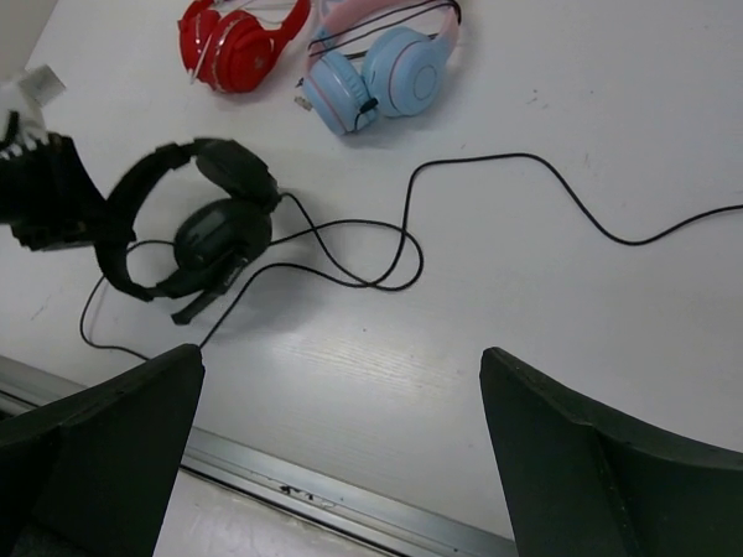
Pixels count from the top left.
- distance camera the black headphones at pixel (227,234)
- 417 millimetres
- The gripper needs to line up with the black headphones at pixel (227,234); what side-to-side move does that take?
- 108 millimetres left
